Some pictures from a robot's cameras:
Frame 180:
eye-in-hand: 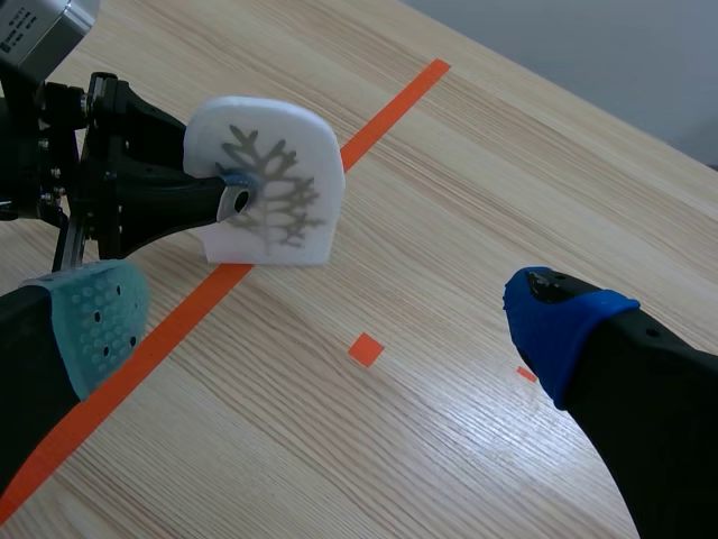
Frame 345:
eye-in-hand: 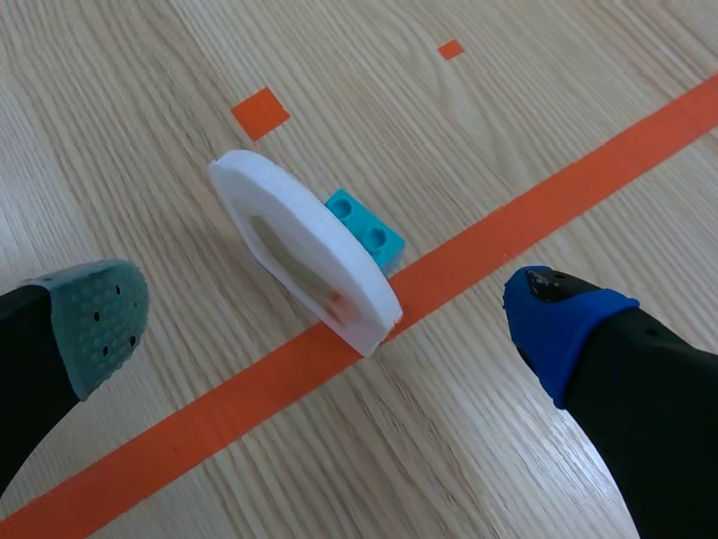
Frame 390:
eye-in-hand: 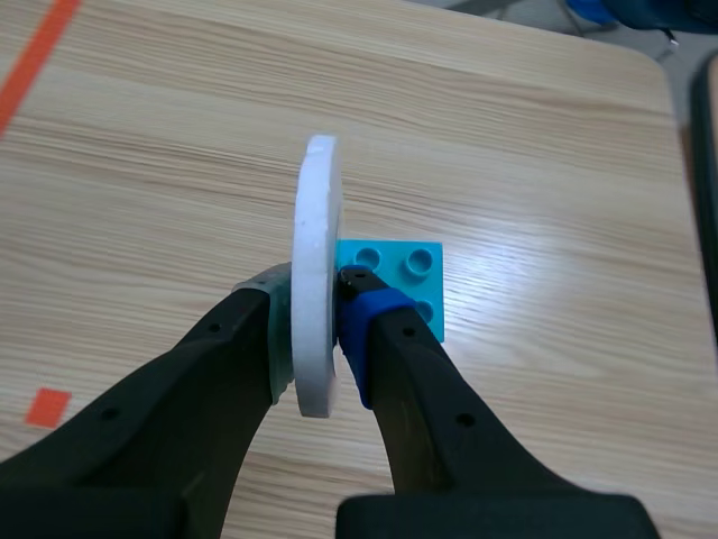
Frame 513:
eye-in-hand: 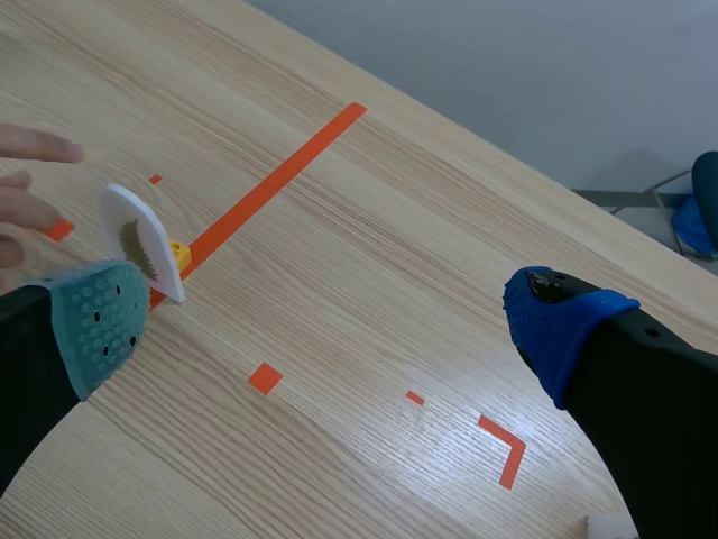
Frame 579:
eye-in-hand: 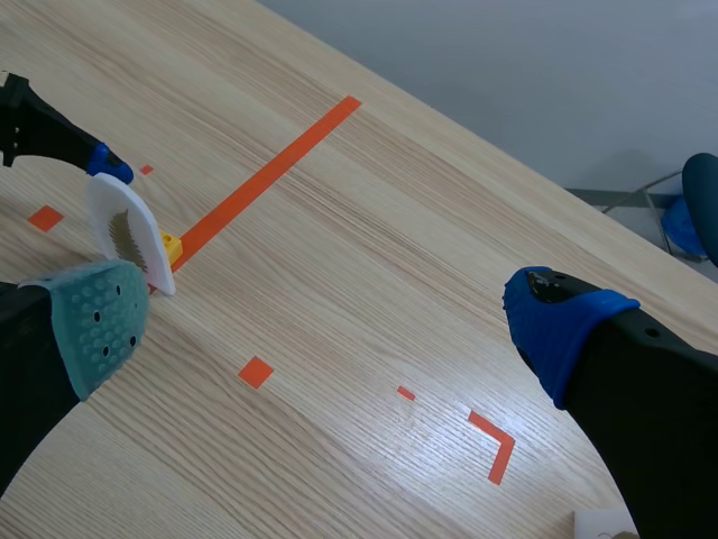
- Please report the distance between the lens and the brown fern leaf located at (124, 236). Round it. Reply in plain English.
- 12 inches.
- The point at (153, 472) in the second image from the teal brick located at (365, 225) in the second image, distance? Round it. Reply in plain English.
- approx 4 inches
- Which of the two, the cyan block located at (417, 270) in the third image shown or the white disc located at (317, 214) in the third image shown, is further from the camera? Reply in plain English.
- That's the cyan block.
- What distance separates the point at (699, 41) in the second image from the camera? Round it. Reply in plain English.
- Looks like 8 inches.
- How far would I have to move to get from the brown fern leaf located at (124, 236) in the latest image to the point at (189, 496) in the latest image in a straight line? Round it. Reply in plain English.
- Best guess: 7 inches.
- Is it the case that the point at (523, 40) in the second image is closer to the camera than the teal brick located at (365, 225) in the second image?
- Nope
